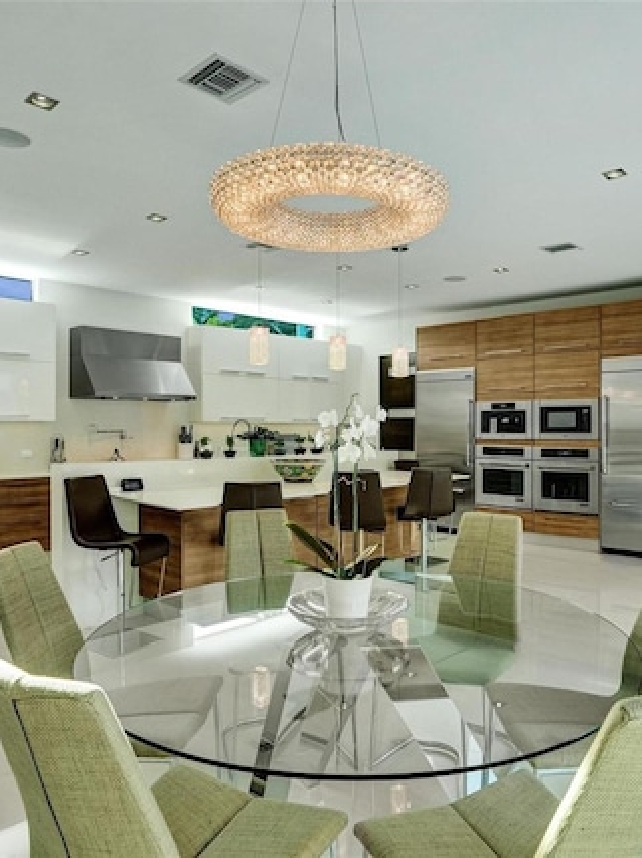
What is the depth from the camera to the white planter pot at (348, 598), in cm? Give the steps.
Edge pixels: (323, 595), (372, 595)
Actual size parallel to the image plane ≈ 15.4 cm
Apparent size = 372 − 323 = 49 px
Focal length ≈ 640 px
Depth = focal length × actual size ÷ apparent size = 640 × 15.4 ÷ 49 = 201.1 cm
